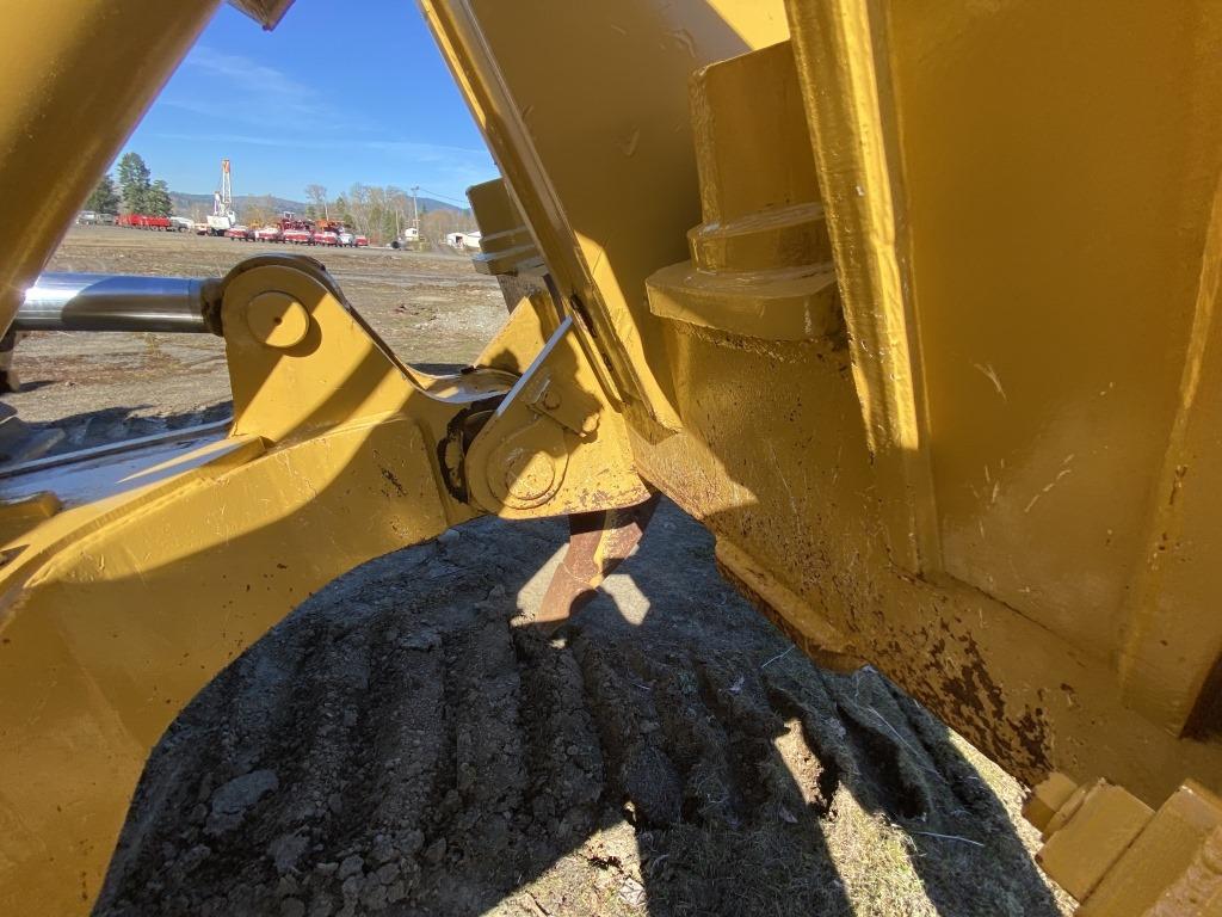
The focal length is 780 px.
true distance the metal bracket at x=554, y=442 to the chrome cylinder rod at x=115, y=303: 0.804 meters
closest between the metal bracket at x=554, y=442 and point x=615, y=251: point x=615, y=251
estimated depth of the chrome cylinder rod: 1.362 meters
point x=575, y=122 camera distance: 1.104 meters
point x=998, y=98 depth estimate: 0.757 meters
